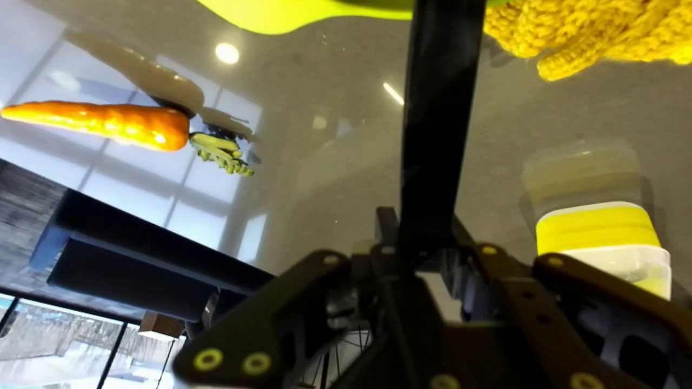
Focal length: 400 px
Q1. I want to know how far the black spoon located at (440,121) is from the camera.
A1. 0.126 m

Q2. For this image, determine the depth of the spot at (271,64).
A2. 0.309 m

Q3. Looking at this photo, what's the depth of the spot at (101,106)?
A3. 0.334 m

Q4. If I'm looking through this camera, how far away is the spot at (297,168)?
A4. 0.429 m

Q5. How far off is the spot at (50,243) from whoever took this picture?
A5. 1.688 m

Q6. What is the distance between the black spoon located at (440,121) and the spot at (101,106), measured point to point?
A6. 0.319 m

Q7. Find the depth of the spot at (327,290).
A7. 0.111 m

